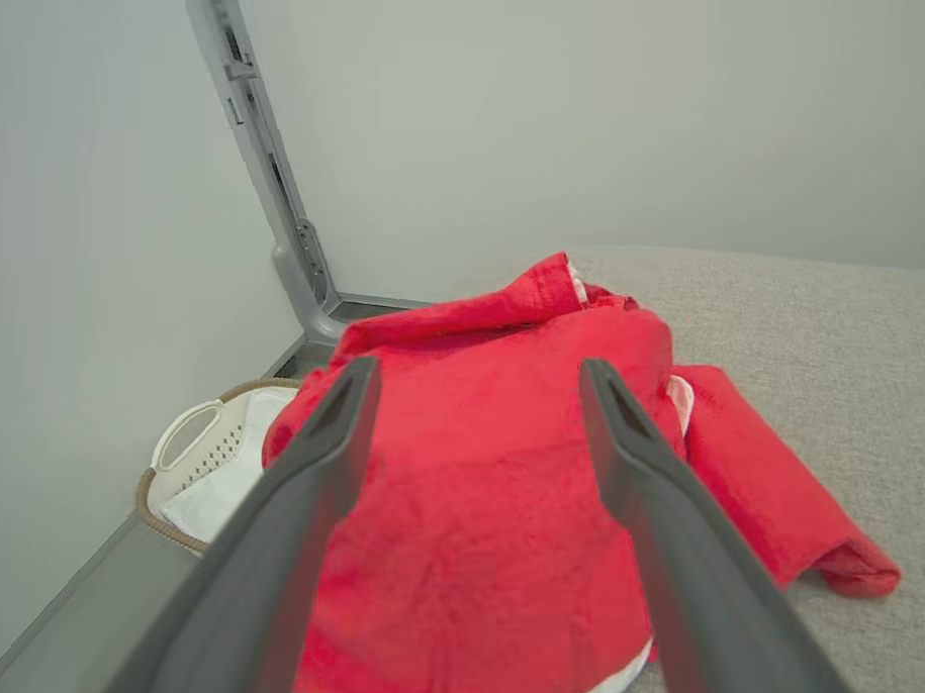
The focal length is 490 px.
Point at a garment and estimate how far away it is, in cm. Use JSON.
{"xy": [483, 506], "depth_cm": 17.2}
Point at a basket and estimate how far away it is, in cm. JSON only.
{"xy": [206, 460], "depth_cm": 64.1}
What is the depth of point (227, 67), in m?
0.64
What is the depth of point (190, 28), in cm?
58.6
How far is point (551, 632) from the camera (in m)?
0.17
